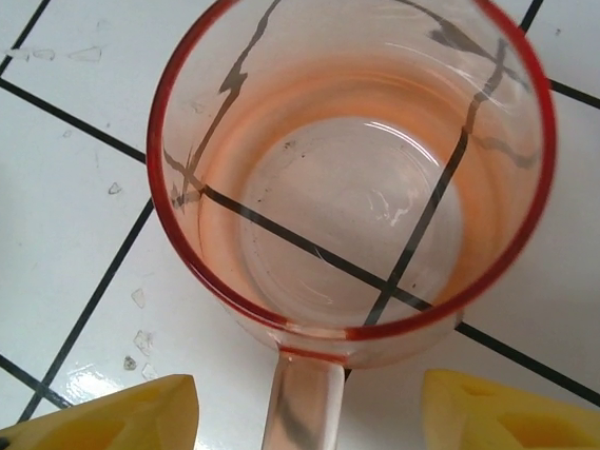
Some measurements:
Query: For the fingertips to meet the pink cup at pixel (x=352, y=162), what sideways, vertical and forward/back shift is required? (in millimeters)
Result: right by 19, up by 27, forward by 92
